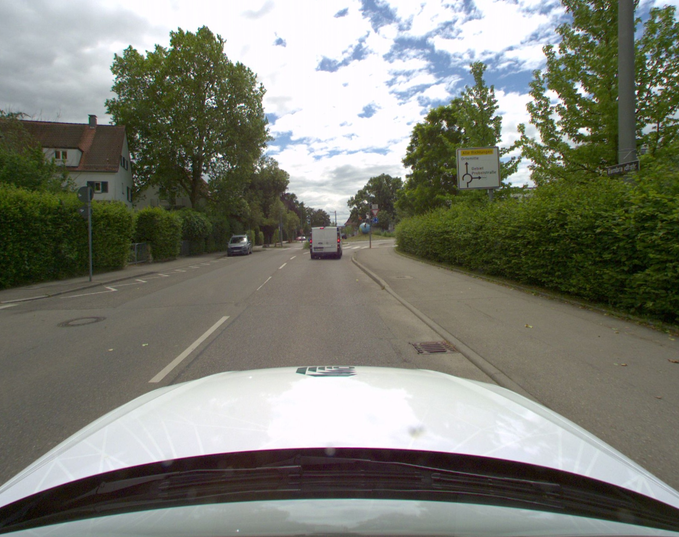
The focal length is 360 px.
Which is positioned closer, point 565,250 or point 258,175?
point 565,250

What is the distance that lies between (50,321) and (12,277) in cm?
588

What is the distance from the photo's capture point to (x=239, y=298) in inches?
339

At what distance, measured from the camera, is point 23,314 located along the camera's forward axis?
25.3ft

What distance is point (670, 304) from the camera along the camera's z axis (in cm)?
535

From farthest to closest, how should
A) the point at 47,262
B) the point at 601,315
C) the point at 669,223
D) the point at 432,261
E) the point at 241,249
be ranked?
the point at 241,249 → the point at 432,261 → the point at 47,262 → the point at 601,315 → the point at 669,223

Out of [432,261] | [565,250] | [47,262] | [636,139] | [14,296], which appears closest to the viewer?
[565,250]

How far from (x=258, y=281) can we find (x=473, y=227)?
7177mm

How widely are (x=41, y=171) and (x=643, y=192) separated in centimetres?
2266

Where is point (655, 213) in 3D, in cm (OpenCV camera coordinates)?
(459, -81, 543)

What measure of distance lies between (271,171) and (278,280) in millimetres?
64568

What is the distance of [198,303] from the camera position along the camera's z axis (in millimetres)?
8246

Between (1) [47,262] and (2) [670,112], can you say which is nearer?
(2) [670,112]

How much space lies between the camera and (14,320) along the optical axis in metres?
7.20

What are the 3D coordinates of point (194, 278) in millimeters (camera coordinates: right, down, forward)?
(-5483, 352, 13248)

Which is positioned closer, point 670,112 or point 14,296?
point 670,112

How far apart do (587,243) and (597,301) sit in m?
1.12

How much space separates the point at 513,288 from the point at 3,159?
21.7m

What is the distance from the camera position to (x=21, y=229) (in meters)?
10.8

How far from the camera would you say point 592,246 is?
21.9ft

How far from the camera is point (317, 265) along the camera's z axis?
17.4m

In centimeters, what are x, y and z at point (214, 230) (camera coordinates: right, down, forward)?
(-1136, -337, 3161)

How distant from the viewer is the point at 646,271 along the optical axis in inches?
226
